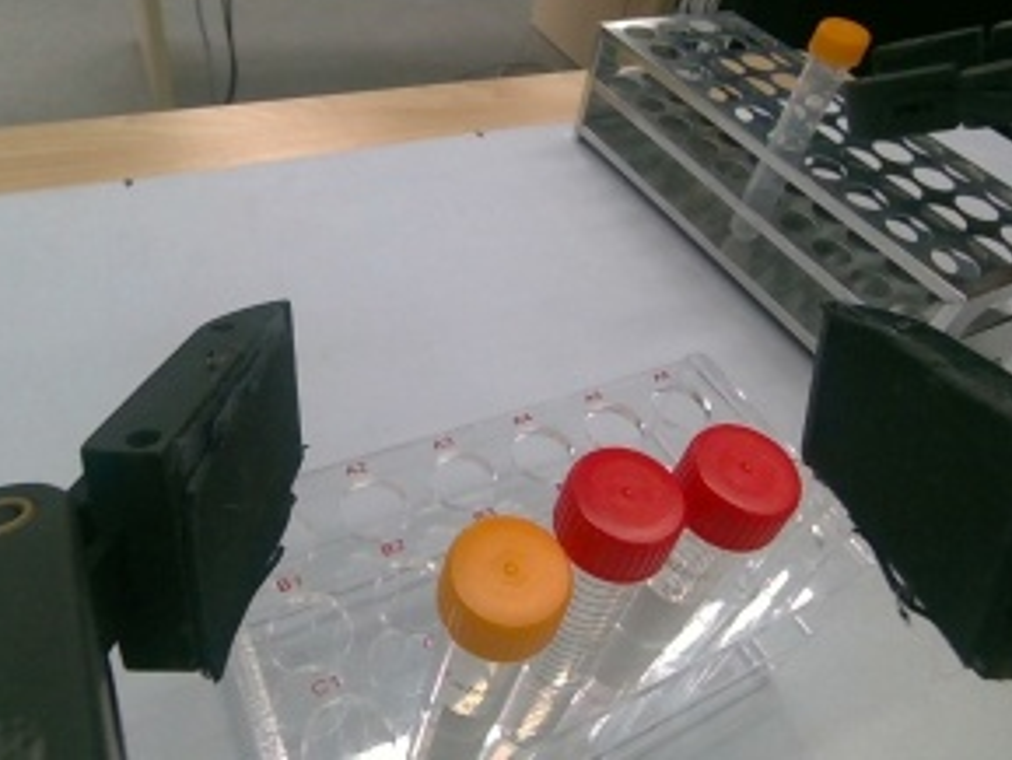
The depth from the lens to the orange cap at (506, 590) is 5 inches.
